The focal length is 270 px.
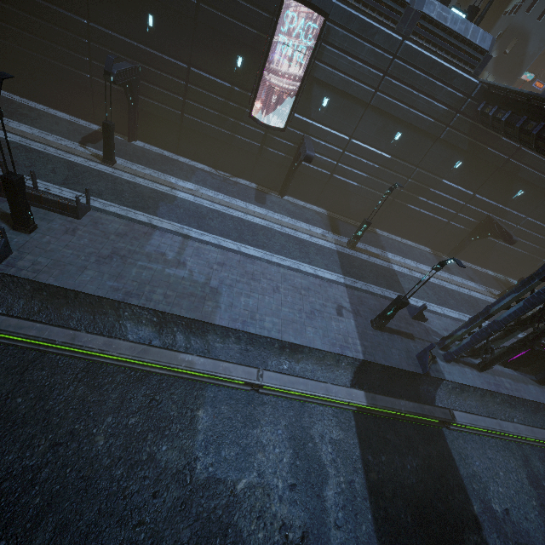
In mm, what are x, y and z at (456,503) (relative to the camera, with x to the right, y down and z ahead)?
(7532, 9445, 11133)

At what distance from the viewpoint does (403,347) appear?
15008 millimetres

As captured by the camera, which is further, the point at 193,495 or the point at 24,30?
the point at 24,30

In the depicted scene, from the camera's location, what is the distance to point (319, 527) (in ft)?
29.3

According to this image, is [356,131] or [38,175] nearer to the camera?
[38,175]

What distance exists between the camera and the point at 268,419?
10.8m

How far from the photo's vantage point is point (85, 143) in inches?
701

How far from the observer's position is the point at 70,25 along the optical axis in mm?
16328

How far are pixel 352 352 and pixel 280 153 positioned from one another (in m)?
15.5

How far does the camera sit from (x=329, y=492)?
9.75 m

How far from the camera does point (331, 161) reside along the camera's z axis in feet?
69.9

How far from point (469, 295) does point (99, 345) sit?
2606cm

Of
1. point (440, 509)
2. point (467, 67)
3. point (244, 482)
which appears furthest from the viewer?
point (467, 67)

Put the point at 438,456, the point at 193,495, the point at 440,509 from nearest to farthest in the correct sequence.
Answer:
the point at 193,495 < the point at 440,509 < the point at 438,456

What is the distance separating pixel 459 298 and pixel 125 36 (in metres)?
29.6

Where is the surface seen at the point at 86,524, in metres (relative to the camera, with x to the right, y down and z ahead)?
(-4.91, 6.64, 7.19)

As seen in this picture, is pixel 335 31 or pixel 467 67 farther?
pixel 467 67

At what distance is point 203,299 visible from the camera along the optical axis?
12375 millimetres

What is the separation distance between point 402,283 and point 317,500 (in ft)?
49.0

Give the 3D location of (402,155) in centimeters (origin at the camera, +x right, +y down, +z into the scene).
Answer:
(1005, -906, 2109)

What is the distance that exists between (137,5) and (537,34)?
119 feet

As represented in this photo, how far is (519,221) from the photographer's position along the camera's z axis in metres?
24.5

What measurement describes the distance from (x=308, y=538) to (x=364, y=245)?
18.2 metres
